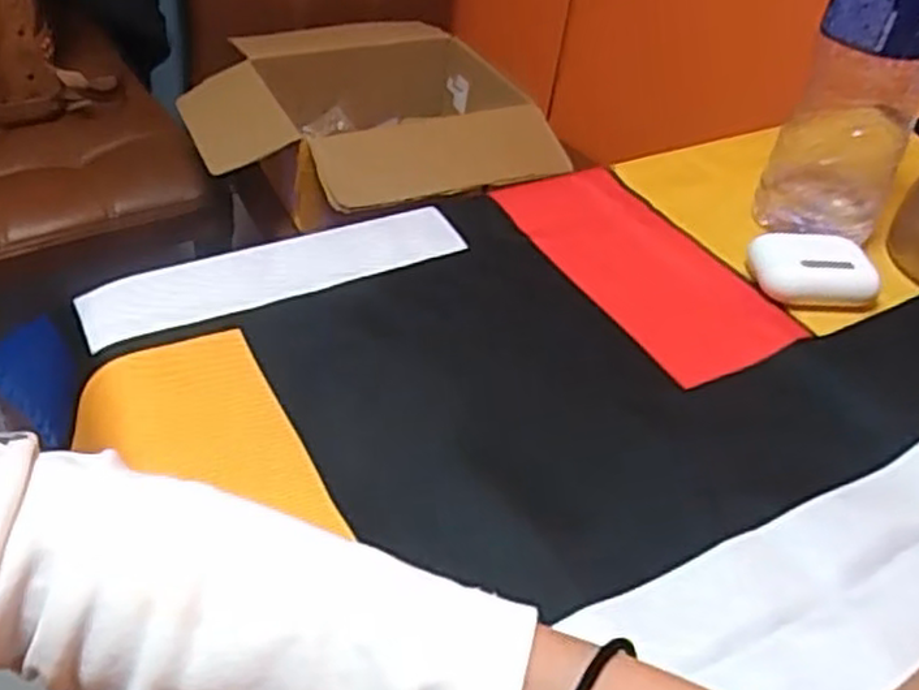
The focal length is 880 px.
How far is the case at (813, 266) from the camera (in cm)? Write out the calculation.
Edges: (748, 268), (878, 273)
Actual size ≈ 6.8 cm
Apparent size = √((878 - 748)² + (273 - 268)²) = 130 px
Distance from the camera = focal length · actual size / apparent size = 880 · 6.8 / 130 = 46.0 cm
